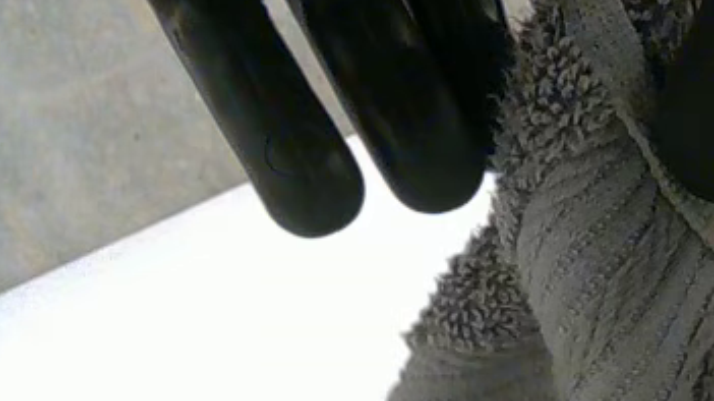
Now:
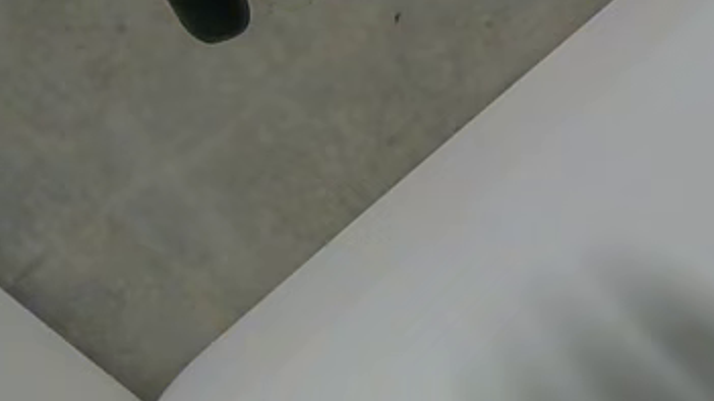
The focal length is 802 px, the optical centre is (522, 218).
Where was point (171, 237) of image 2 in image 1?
[7, 167]
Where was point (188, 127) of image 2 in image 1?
[57, 62]
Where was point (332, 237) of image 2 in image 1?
[181, 209]
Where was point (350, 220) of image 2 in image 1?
[204, 198]
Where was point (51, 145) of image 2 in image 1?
out of view
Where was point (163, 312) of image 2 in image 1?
out of view
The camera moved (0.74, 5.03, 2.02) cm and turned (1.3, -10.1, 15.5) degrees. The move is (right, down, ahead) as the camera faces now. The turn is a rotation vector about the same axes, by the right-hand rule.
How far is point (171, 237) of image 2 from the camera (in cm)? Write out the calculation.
In image 1: (7, 167)
Lens distortion: small
With the camera's turn undone = (7, 167) rotated by (-1.3, 10.1, -15.5) degrees = (193, 298)
Disparity in y = 298 - 237 = 61 px
Pixels from centre = 298 - 218 = 80 px
Depth = (focal length * move down - pixels from centre * move ahead) / disparity = (802 * 5.03 - 80 * 2.02) / 61 = (4034.06 - 161.6) / 61 = 3872.46 / 61 = 63.5 cm
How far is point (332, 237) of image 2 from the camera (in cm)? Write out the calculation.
In image 1: (181, 209)
Lens distortion: small
With the camera's turn undone = (181, 209) rotated by (-1.3, 10.1, -15.5) degrees = (348, 295)
Disparity in y = 295 - 237 = 58 px
Pixels from centre = 295 - 218 = 77 px
Depth = (focal length * move down - pixels from centre * move ahead) / disparity = (802 * 5.03 - 77 * 2.02) / 58 = (4034.06 - 155.54) / 58 = 3878.52 / 58 = 66.9 cm
